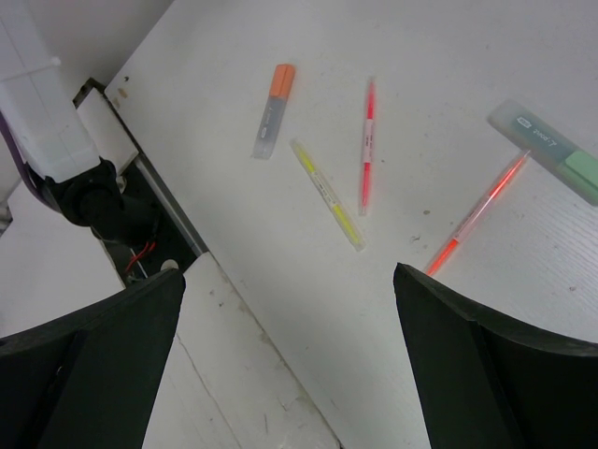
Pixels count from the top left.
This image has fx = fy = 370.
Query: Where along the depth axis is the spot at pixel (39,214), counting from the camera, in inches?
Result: 24.5 inches.
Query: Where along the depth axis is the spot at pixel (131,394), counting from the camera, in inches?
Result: 4.1 inches.
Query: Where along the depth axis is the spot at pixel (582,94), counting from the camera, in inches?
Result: 12.3 inches.
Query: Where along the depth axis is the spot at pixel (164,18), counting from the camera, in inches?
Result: 23.0 inches.
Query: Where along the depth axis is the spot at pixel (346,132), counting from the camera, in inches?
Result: 15.9 inches.
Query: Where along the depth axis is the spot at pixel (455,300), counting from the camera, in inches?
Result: 4.0 inches.
